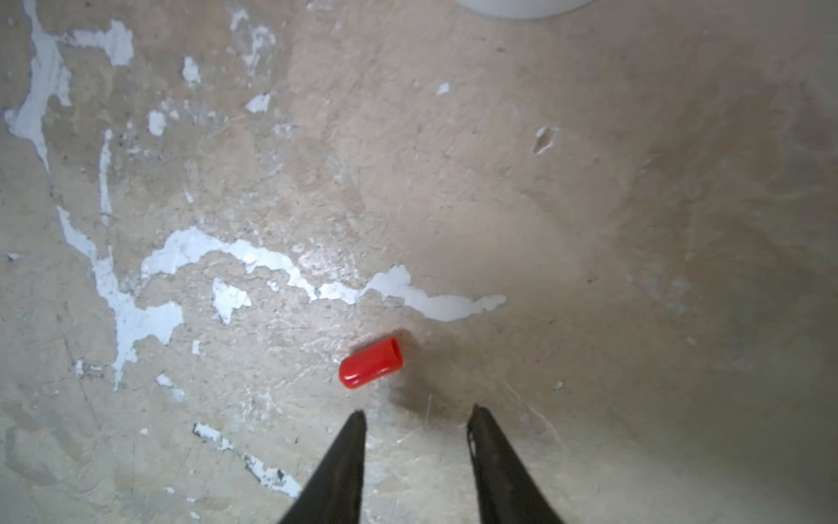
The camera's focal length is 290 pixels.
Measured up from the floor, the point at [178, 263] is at 0 centimetres.
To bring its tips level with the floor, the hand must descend 2 centimetres.
